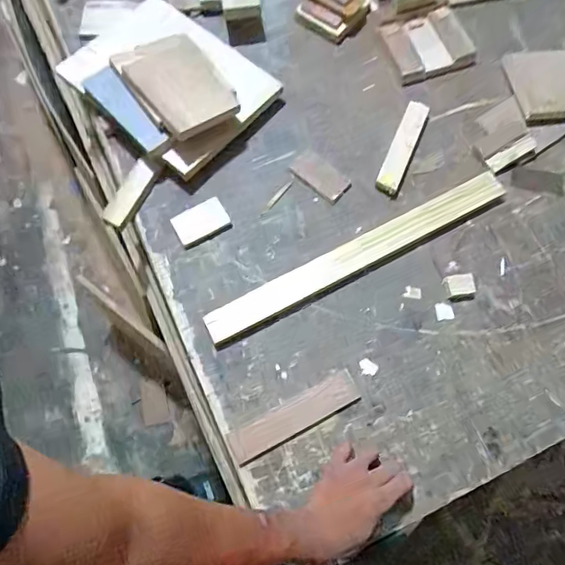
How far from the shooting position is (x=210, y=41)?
29.70 inches

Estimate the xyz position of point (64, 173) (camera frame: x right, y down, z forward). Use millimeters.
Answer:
(-784, -394, 1647)

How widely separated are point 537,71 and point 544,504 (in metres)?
1.241

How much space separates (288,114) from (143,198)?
0.862ft

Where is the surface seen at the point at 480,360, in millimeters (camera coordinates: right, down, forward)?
(265, 104, 613)

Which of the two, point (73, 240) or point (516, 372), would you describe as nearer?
point (516, 372)

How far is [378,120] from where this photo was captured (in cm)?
72.7

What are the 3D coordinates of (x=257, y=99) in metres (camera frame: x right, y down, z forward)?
(-0.039, -0.284, 0.710)

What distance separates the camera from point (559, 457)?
4.586 ft

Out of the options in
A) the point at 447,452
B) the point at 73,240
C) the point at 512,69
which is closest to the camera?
the point at 447,452

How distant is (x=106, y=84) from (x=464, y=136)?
0.554 m

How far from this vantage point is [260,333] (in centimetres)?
62.1

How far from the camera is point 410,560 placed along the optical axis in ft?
4.510

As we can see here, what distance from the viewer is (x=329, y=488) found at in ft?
1.717

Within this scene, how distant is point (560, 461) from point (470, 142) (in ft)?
3.823

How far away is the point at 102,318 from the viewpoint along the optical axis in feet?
4.794

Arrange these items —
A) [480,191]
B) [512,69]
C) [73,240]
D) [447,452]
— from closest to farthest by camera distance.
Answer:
1. [447,452]
2. [480,191]
3. [512,69]
4. [73,240]

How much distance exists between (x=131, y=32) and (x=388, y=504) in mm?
793

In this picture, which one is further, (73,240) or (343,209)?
(73,240)

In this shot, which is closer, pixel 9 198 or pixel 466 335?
pixel 466 335

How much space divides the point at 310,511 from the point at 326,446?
9.0 centimetres

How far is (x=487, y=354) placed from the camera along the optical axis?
616mm

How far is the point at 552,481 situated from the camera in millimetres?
1386
